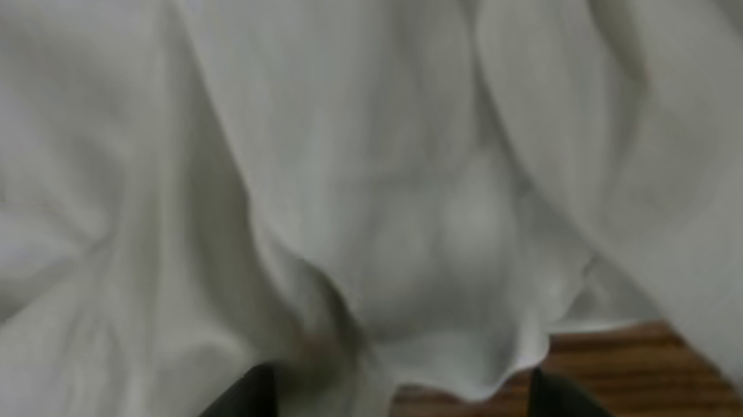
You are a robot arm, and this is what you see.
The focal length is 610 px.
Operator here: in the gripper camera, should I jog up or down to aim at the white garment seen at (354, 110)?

up

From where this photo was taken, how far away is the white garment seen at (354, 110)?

10.5 centimetres

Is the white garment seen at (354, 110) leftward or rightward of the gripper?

left

